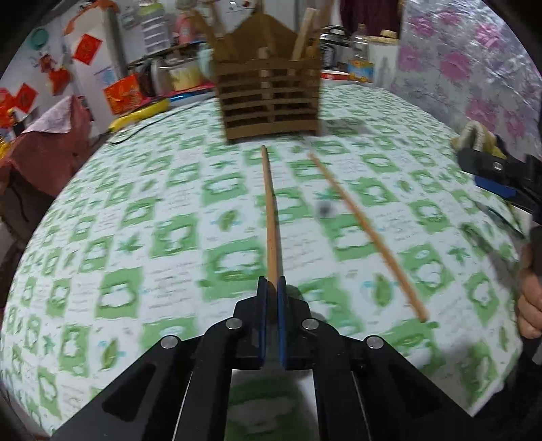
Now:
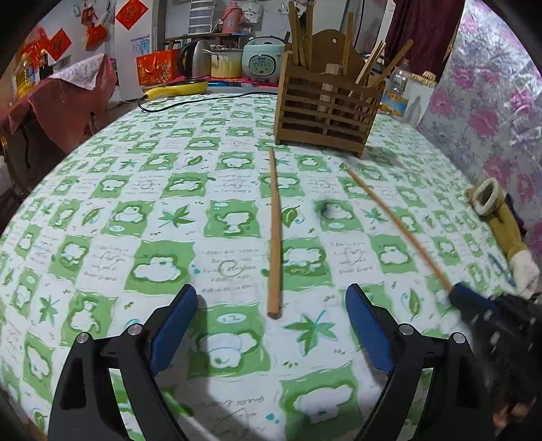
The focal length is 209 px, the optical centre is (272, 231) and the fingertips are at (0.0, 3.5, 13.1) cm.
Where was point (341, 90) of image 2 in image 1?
[277, 72]
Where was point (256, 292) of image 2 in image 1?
[192, 303]
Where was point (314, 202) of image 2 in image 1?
[257, 197]
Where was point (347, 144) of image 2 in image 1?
[299, 124]
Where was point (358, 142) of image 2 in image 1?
[311, 119]
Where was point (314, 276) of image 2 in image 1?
[251, 280]
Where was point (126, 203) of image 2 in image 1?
[94, 242]
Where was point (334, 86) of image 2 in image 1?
[268, 69]
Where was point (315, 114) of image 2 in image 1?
[257, 104]
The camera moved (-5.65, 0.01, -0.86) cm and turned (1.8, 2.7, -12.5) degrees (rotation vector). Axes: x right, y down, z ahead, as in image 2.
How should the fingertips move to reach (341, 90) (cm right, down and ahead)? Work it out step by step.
Same point in image 1: (277, 72)
Lens distortion: too large to triangulate
Depth ~ 22.6 cm
Right of the camera ~ 9.5 cm
Down from the camera ~ -19.2 cm
From the fingertips = (right, down, depth) - fingertips = (9.5, -19.2, 22.6) - (0.0, 3.5, 13.1) = (9.5, -22.7, 9.5) cm
Between the fingers? no
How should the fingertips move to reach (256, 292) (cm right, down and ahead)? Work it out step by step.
Same point in image 1: (192, 303)
Lens distortion: too large to triangulate
Depth ~ 12.4 cm
Right of the camera = (x - centre x) * depth / focal length = (256 - 272) * 12.4 / 209 = -0.9 cm
Down from the camera = (y - centre y) * depth / focal length = (292 - 231) * 12.4 / 209 = 3.6 cm
From the fingertips = (right, down, depth) - fingertips = (-0.9, 3.6, 12.4) - (0.0, 3.5, 13.1) = (-0.9, 0.1, -0.7) cm
Between the fingers? yes
